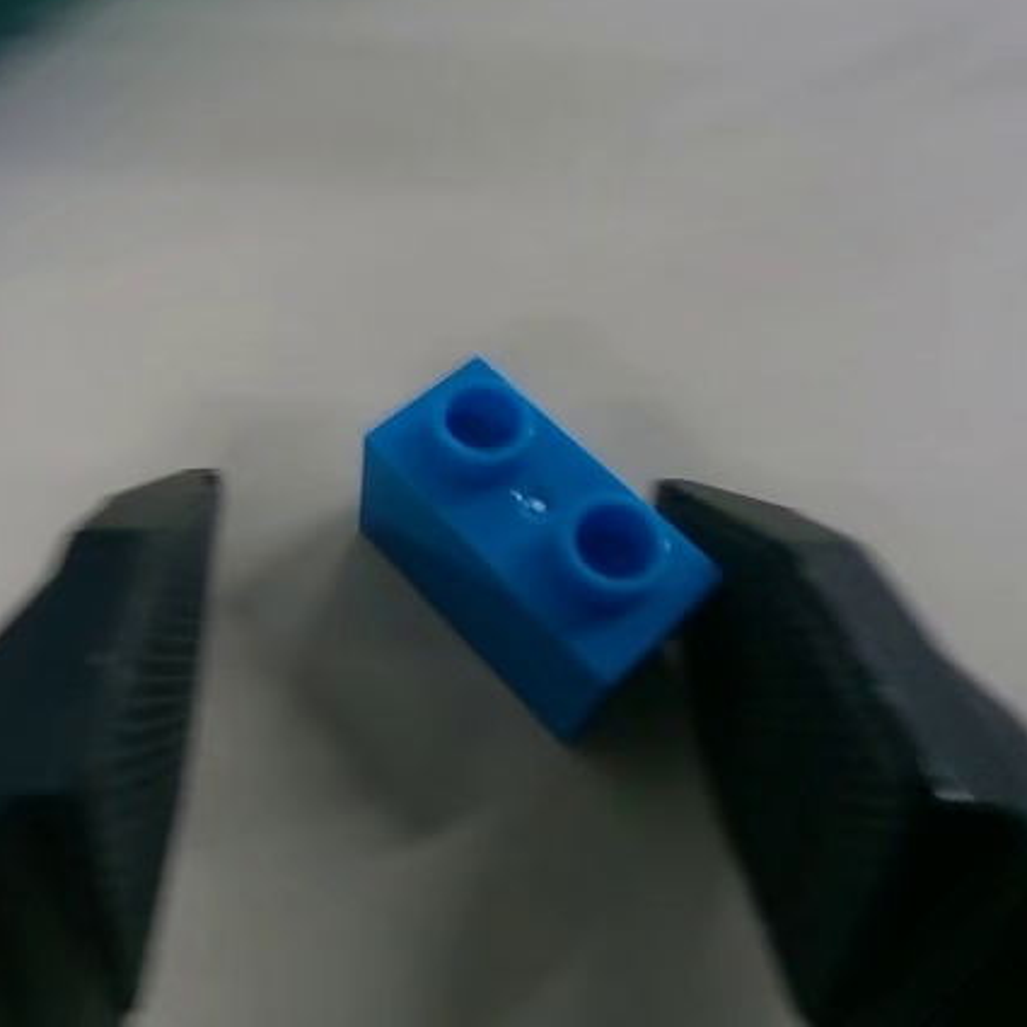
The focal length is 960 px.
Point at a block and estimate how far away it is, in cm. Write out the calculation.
Position in the image: (537, 540)
Endpoints: (385, 422), (643, 656)
Size in pixels = sqrt((643 - 385)^2 + (656 - 422)^2) = 348 px
Physical size: about 3.2 cm
Depth = focal length * physical size / size in pixels = 960 * 3.2 / 348 = 8.8 cm
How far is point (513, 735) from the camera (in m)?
0.094
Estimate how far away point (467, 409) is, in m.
0.093
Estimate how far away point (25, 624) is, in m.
0.071
